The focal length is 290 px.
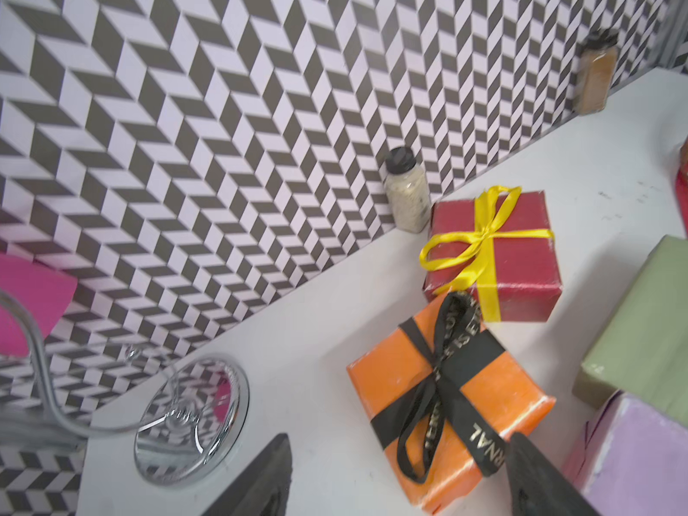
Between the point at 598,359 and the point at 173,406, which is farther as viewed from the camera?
the point at 173,406

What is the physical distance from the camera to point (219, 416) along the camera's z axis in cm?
37.9

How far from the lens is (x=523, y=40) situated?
0.411m

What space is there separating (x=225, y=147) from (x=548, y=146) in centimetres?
51.6

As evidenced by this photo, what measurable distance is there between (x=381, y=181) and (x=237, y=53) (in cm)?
23.6

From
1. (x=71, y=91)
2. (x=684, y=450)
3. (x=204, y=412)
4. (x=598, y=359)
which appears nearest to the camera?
(x=684, y=450)

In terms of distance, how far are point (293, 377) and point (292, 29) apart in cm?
38.5

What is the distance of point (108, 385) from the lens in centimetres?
46.9

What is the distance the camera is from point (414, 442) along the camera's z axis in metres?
0.221

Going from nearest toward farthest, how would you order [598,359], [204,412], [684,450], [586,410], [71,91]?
[684,450] → [598,359] → [586,410] → [71,91] → [204,412]

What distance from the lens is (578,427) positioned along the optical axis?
0.810 feet

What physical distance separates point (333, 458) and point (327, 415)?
44 mm

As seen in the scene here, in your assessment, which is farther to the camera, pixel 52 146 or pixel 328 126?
pixel 328 126

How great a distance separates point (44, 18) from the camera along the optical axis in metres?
0.261

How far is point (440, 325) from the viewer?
9.91 inches

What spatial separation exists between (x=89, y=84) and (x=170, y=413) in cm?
35.3

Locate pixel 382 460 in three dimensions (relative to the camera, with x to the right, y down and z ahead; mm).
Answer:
(42, 199, 294)

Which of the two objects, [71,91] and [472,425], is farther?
[71,91]

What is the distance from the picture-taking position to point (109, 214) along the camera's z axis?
35.4 cm

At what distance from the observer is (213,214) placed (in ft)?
1.310

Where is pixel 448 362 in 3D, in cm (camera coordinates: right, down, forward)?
(9.1, 8.5, 23.9)

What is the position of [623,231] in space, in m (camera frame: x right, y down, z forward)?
(0.366, -0.033, 0.340)

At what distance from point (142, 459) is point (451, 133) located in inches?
23.71
